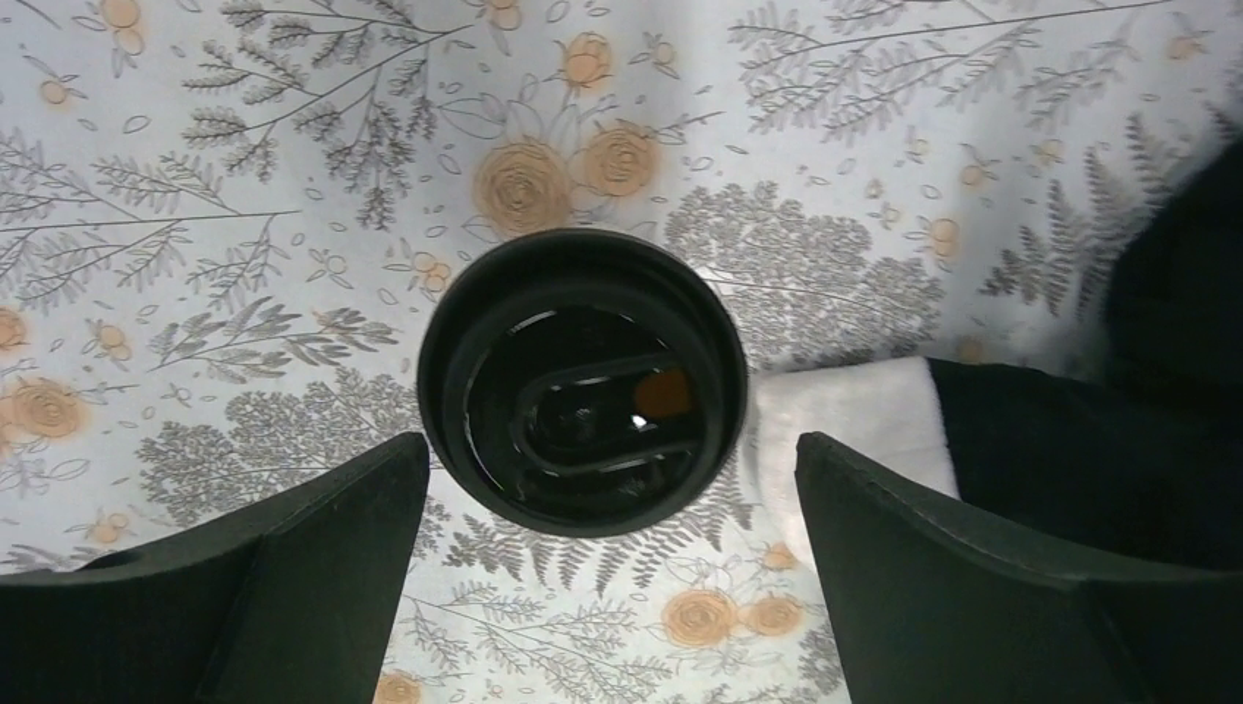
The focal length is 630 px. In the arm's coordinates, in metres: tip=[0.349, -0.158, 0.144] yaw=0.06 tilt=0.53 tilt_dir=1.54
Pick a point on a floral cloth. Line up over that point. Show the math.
Floral cloth: pixel (899, 160)
Where the gripper would land: (613, 419)
Offset right in the image ≈ 0.123 m
Offset up in the image ≈ 0.058 m
Image right, in the arm's axes = (cos(yaw), sin(yaw)) = (cos(0.06), sin(0.06)) = (0.998, 0.060)
Image up, in the arm's axes = (-sin(yaw), cos(yaw)) = (-0.060, 0.998)
Move = offset right * image right + offset up * image up = 0.123 * (0.998, 0.060) + 0.058 * (-0.060, 0.998) = (0.119, 0.065) m
Goal = tip + move = (0.349, -0.158) + (0.119, 0.065) = (0.468, -0.093) m
Distance to move = sqrt(0.119^2 + 0.065^2) = 0.136 m
Lined up before moving (within 0.02 m)? 0.136 >= 0.02, so no
